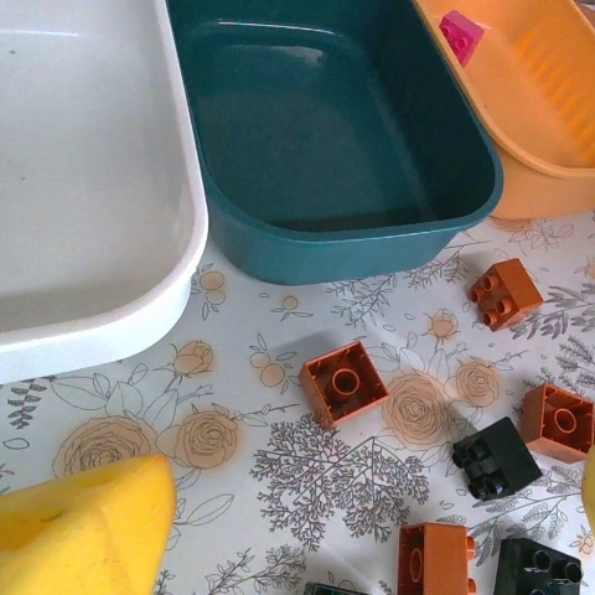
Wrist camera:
If this image were split down the middle into two tiles, which tile would lack the part of the white tub at x=87, y=216, left or right?
=> right
Does the right side of the frame lie nearer to the white tub at x=87, y=216 than the left side does?
=> no
